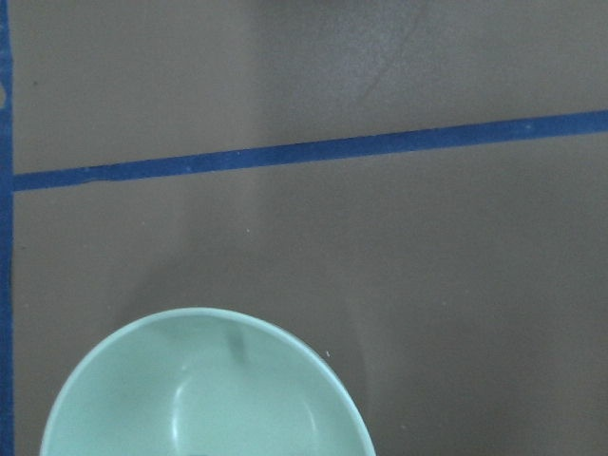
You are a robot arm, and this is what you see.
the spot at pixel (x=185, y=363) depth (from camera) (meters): 0.211
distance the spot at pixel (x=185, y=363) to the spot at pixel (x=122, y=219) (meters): 0.084
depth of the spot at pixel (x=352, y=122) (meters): 0.218
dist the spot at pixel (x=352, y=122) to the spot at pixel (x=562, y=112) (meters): 0.096
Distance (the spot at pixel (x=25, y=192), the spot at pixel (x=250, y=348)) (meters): 0.158
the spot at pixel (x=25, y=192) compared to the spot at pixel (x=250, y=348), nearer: spot at pixel (x=250, y=348)
